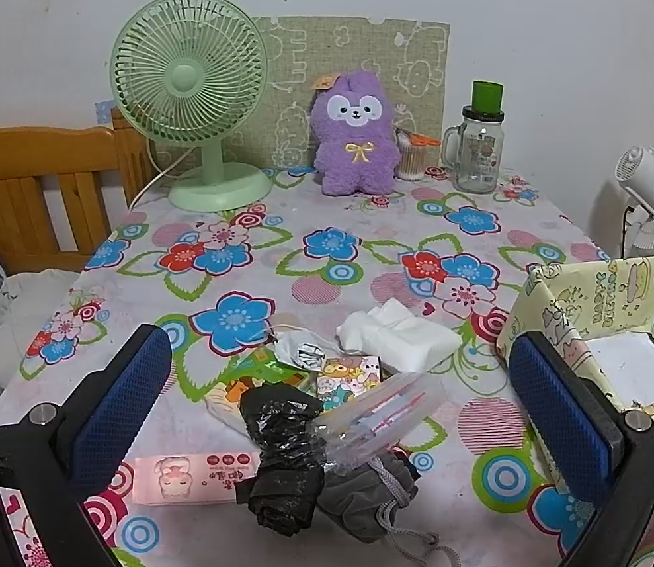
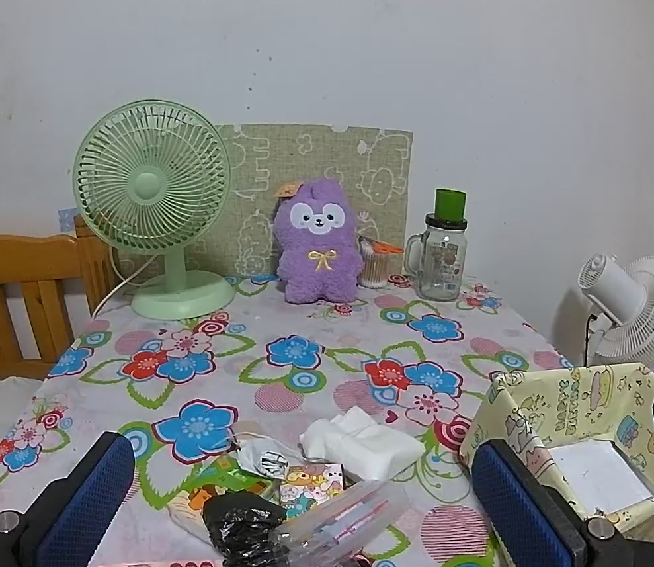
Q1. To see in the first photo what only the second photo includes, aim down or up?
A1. up

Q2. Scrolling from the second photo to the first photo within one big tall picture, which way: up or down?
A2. down

